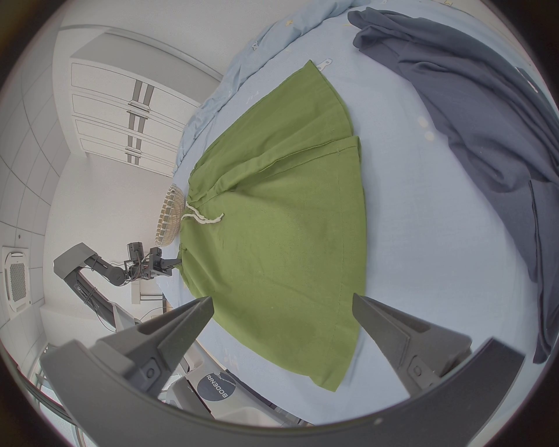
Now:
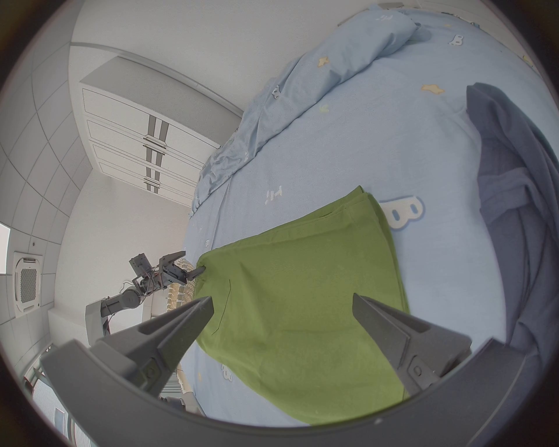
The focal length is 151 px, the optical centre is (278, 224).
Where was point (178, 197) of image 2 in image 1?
[159, 166]
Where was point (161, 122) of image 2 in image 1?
[146, 86]
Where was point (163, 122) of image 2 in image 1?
[149, 86]
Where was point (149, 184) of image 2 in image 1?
[130, 155]
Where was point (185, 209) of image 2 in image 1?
[166, 180]
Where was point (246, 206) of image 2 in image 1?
[230, 117]
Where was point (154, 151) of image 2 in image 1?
[137, 116]
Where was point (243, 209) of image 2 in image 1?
[228, 120]
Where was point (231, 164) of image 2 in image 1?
[216, 104]
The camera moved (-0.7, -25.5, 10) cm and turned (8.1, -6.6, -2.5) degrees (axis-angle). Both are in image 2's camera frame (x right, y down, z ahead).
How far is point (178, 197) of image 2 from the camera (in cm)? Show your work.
Match in image 1: (159, 166)
Lens distortion: too large to triangulate
Depth by eye: about 200.7 cm
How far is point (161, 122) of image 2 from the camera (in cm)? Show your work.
Match in image 1: (146, 86)
Lens distortion: too large to triangulate
Depth by eye: about 85.5 cm
